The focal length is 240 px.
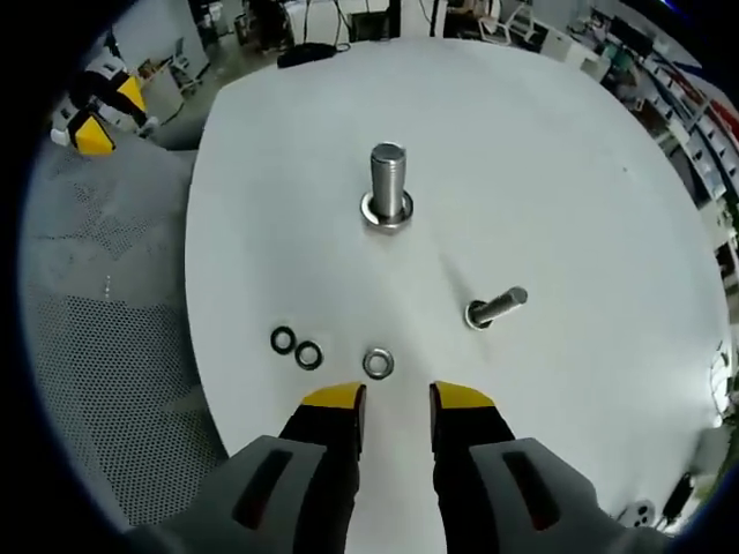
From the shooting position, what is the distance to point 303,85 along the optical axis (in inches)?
10.17

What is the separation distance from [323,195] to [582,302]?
0.770 ft

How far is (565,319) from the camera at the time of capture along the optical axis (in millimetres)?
154

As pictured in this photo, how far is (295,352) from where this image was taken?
0.483ft

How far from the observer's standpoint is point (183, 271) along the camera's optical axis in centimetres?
17.8

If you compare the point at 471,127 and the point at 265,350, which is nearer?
the point at 265,350

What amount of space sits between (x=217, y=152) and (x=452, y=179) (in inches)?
10.64

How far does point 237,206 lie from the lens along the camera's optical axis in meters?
0.19

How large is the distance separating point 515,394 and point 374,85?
36.7 cm

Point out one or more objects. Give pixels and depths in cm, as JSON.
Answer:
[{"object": "big stud", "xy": [387, 185], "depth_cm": 13.1}, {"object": "thinner bolt", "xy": [498, 307], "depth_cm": 11.7}, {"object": "washer", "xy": [378, 365], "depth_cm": 14.6}, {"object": "white table", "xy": [554, 185], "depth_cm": 19.7}]

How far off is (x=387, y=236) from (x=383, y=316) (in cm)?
5.8

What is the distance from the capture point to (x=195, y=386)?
5.42 inches

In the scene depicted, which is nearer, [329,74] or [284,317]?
[284,317]

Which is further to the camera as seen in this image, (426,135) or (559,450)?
(426,135)

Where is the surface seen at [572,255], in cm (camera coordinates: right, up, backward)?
(16.3, 2.0, -17.2)

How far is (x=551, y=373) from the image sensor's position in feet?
0.46

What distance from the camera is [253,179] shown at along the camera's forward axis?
0.642 feet

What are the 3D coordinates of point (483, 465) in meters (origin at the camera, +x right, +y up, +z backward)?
(0.025, -0.049, -0.047)
